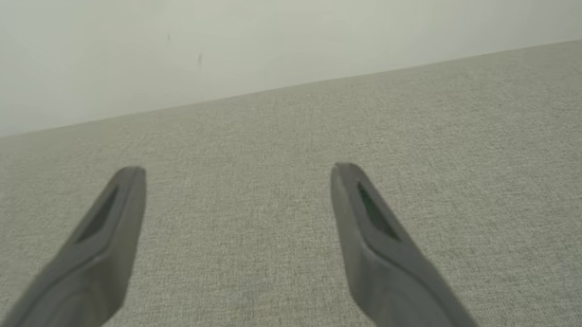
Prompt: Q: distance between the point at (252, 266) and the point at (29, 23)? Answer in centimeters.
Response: Roughly 53.9 cm.

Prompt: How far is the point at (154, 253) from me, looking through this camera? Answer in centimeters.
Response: Roughly 26.6 cm.

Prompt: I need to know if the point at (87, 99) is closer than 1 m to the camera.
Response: Yep.

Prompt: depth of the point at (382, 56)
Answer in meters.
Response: Roughly 0.623 m.

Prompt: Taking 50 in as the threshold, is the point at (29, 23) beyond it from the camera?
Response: Nope.

